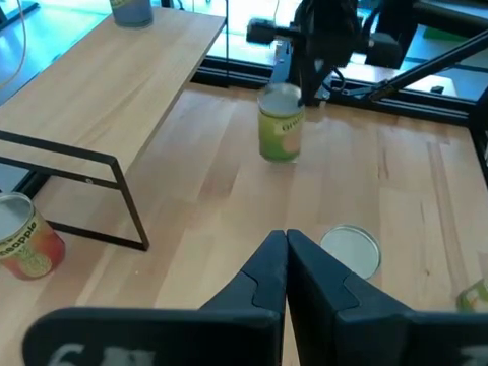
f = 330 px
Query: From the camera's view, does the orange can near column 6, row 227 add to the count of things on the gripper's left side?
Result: yes
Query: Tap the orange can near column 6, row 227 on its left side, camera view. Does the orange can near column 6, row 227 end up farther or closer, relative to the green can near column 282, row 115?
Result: closer
